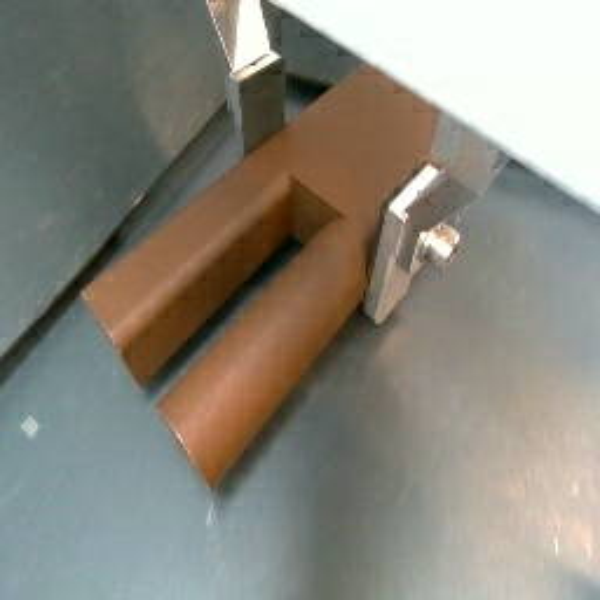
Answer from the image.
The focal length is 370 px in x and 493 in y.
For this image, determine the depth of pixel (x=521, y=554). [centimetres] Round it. Roughly 10 centimetres
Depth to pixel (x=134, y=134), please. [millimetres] Roughly 169 millimetres
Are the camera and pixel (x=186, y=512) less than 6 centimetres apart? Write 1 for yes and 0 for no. 0
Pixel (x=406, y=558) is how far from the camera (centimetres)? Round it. Roughly 10 centimetres
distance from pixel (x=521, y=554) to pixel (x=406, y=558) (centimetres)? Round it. Roughly 3 centimetres
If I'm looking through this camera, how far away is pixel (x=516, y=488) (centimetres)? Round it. Roughly 11 centimetres
